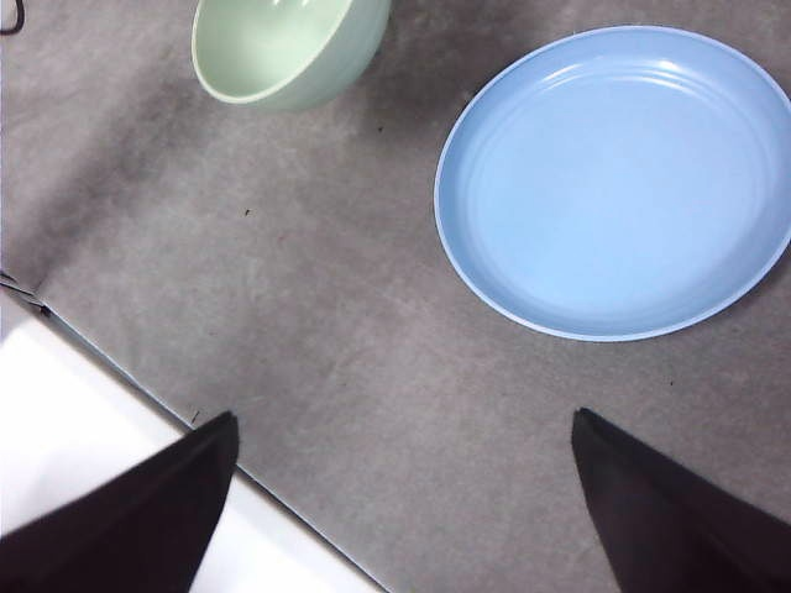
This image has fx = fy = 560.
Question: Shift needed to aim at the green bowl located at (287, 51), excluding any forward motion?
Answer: That's 8.1 cm left and 8.9 cm up.

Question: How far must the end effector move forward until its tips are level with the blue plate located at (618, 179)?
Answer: Around 23.7 cm forward.

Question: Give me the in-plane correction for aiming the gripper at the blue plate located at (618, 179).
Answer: 12.9 cm right and 1.5 cm up, then it's aligned.

